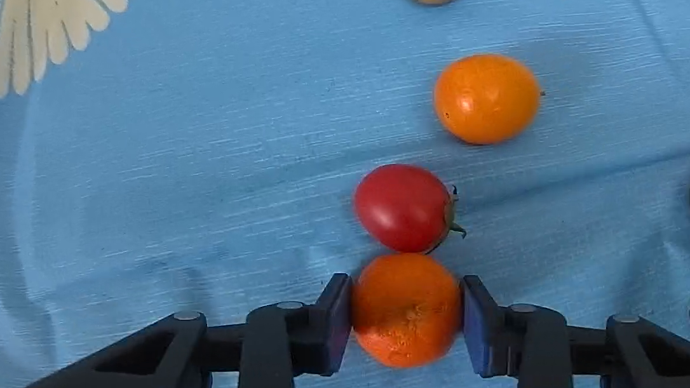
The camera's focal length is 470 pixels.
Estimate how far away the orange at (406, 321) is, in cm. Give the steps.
Real size ≈ 3.5 cm
Edges: (406, 253), (406, 367)
Size in pixels = 367 - 253 = 114 px
Distance from the camera = focal length · real size / size in pixels = 470 · 3.5 / 114 = 14.4 cm
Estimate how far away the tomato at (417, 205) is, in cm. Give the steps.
Real size ≈ 3.3 cm
Edges: (358, 219), (455, 197)
Size in pixels = √((455 - 358)² + (219 - 197)²) = 99 px
Distance from the camera = focal length · real size / size in pixels = 470 · 3.3 / 99 = 15.7 cm
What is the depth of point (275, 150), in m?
0.179
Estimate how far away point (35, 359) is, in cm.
14.2
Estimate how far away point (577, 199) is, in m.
0.177
